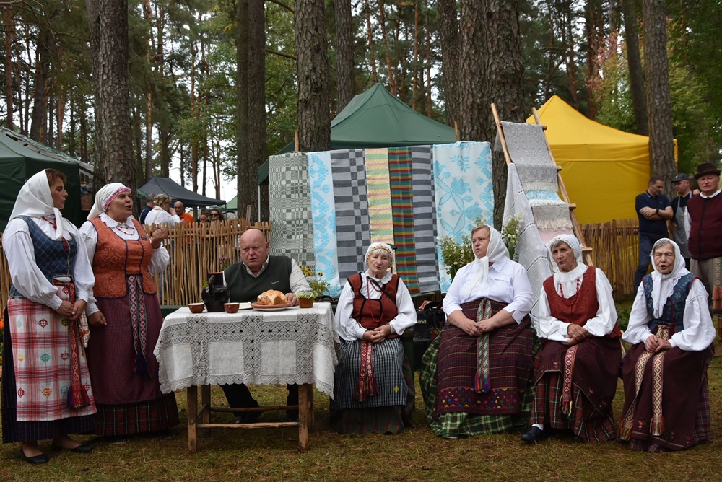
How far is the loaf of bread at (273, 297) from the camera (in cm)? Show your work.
Edge pixels: (257, 298), (286, 298)
Physical size ≈ 18.1 cm
Size in the image = 286 − 257 = 29 px
Focal length ≈ 710 px
Distance from the camera = focal length × physical size ÷ size in the image = 710 × 18.1 ÷ 29 = 443.1 cm
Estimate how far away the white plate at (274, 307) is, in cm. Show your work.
Edge pixels: (251, 306), (292, 306)
Physical size ≈ 24.8 cm
Size in the image = 292 − 251 = 41 px
Distance from the camera = focal length × physical size ÷ size in the image = 710 × 24.8 ÷ 41 = 429.5 cm
